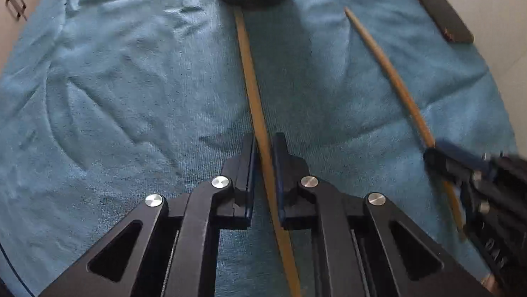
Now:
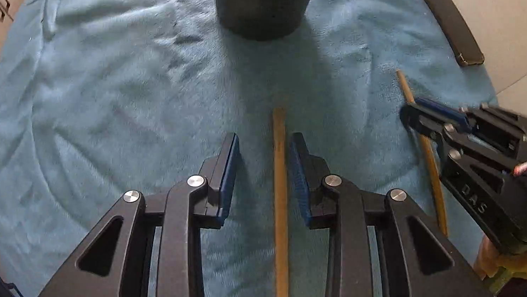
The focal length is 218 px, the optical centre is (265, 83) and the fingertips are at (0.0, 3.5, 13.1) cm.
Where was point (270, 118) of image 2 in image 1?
[257, 63]
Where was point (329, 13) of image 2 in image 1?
out of view
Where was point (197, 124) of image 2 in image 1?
[193, 66]
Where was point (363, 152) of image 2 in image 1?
[342, 97]
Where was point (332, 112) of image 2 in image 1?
[311, 62]
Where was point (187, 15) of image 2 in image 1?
out of view
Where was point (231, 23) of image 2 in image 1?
out of view
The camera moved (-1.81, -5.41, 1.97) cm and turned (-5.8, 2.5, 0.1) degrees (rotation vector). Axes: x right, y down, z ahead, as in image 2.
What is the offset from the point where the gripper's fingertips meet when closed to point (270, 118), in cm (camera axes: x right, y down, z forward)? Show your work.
In image 1: (257, 63)
Lens distortion: small
Corrected for the turn = (257, 63) rotated by (5.8, -2.5, -0.1) degrees = (247, 40)
Disparity in y = 40 - 118 = -78 px
Pixels from centre = 40 - 83 = -43 px
Depth = (focal length × move down - pixels from centre × move ahead) / disparity = (218 × (-5.41) - (-43) × 1.97) / (-78) = (-1179.38 - (-84.71)) / (-78) = -1094.67 / (-78) = 14.0 cm
Right of the camera = (x - centre x) × depth / focal length = (270 - 265) × 14.0 / 218 = 0.3 cm
Down from the camera = (y - centre y) × depth / focal length = (118 - 83) × 14.0 / 218 = 2.2 cm
Offset = (right, down, depth) - fingertips = (0.3, 2.2, 14.0) - (0.0, 3.5, 13.1) = (0.3, -1.3, 0.9) cm
Would the fingertips close on that exact spot? maybe
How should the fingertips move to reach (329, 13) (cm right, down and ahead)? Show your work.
In image 1: out of view, so can't triangulate
Estimated depth ≈ 18.9 cm
Right of the camera ≈ 6.0 cm
Down from the camera ≈ -6.5 cm
Offset = (right, down, depth) - fingertips = (6.0, -6.5, 18.9) - (0.0, 3.5, 13.1) = (6.0, -10.0, 5.8) cm
Would the fingertips close on that exact spot? no
